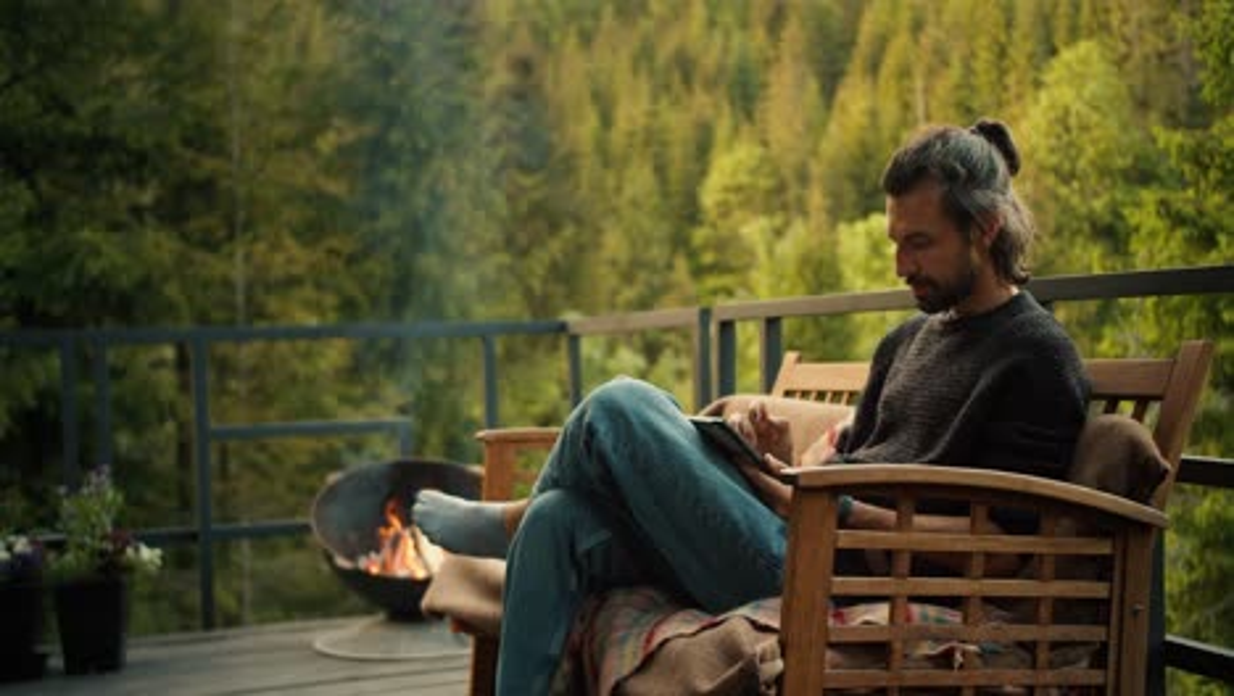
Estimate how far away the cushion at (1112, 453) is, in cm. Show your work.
Edges: (1077, 444), (1169, 471)
Actual span ≈ 11.4 cm
Span in pixels = √((1169 - 1077)² + (471 - 444)²) = 96 px
Focal length ≈ 1380 px
Depth = focal length · actual span / span in pixels = 1380 · 11.4 / 96 = 163.9 cm
